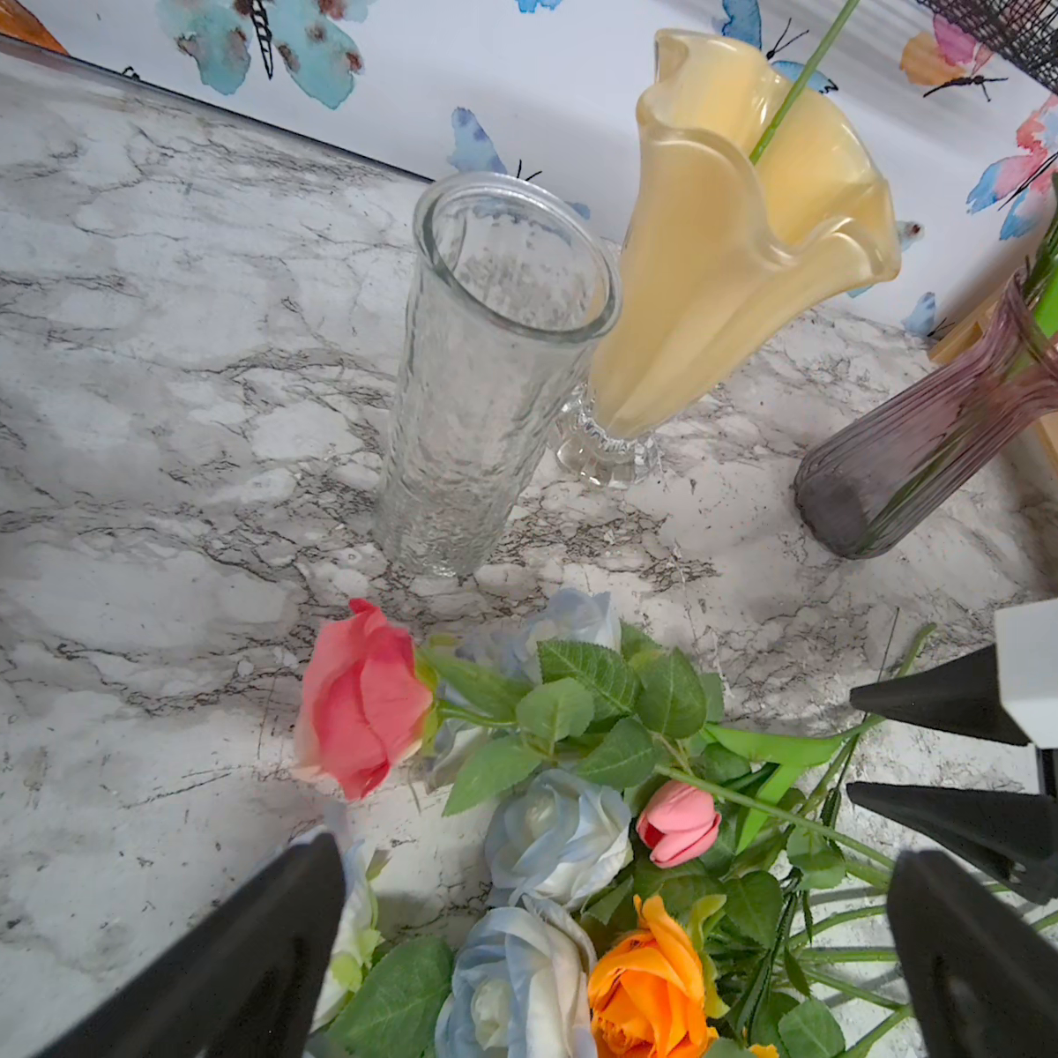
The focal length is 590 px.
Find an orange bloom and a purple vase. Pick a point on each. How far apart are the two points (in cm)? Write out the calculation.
Orange bloom: pixel (649, 975), depth: about 23.3 cm
Purple vase: pixel (879, 475), depth: about 43.1 cm
Gap across the image: about 27.1 cm
Depth gap = 43.1 - 23.3 = 19.8 cm
Straight-line distance = sqrt(gap across the image^2 + depth gap^2) = sqrt(27.1^2 + 19.8^2) = 33.6 cm
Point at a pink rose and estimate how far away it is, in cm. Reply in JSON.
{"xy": [361, 689], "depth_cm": 21.9}
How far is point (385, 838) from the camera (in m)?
0.288
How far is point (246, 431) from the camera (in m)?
0.347
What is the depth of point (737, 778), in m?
0.315
